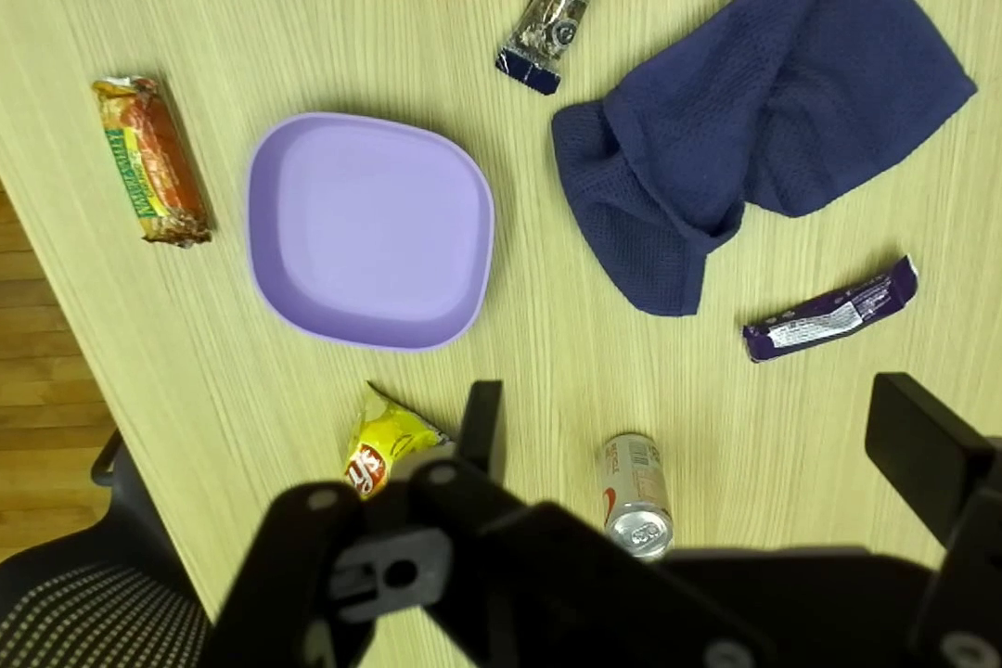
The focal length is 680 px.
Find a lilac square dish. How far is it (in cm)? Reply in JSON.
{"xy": [373, 338], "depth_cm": 56.9}
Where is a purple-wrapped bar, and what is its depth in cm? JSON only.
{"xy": [831, 312], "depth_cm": 55.6}
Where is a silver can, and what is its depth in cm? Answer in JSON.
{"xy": [636, 491], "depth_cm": 55.9}
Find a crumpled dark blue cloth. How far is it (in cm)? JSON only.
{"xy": [703, 138], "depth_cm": 45.9}
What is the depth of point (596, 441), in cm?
63.8
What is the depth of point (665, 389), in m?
0.612
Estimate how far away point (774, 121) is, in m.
0.497
